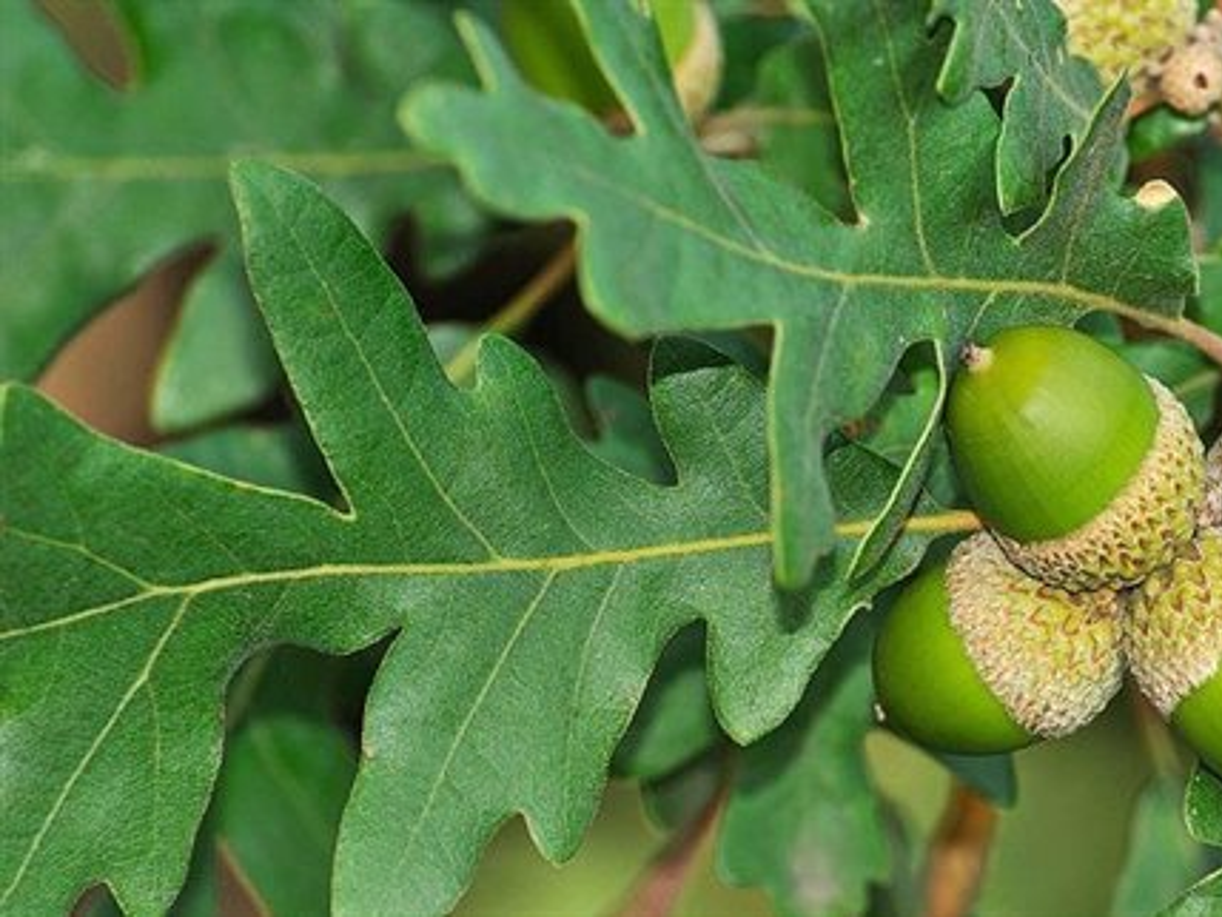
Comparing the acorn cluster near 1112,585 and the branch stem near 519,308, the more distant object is the branch stem.
